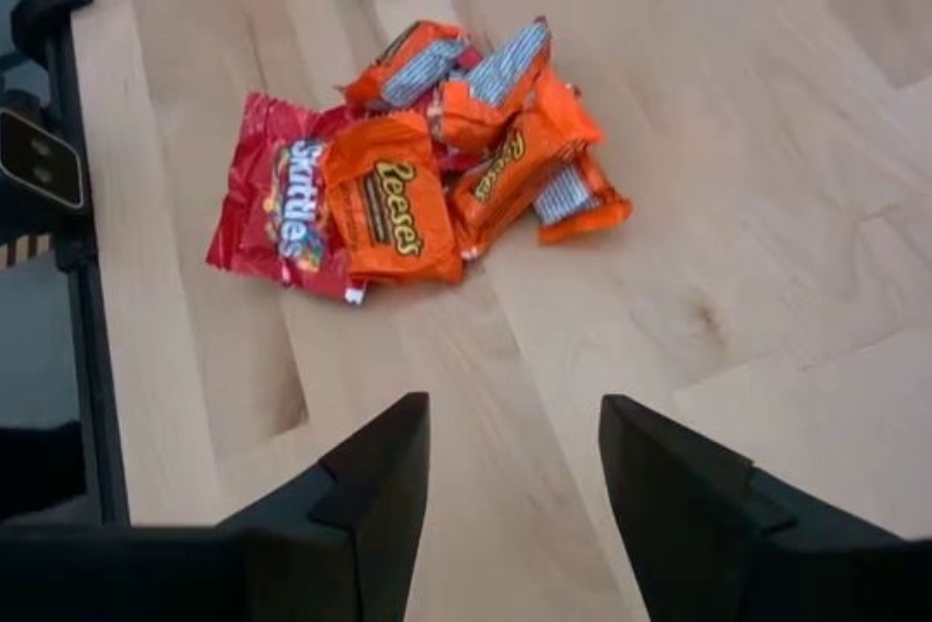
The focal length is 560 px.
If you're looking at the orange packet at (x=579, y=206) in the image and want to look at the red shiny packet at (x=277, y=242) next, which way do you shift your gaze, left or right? left
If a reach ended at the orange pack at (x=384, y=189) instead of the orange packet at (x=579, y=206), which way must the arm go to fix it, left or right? right
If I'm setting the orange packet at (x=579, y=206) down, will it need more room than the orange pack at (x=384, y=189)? no
